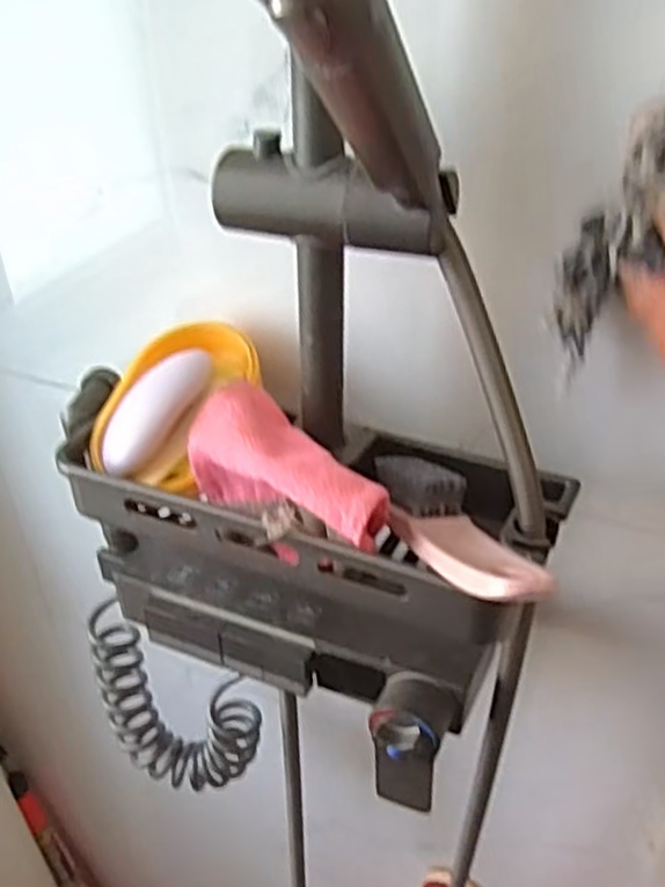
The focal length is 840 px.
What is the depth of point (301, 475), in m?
0.423
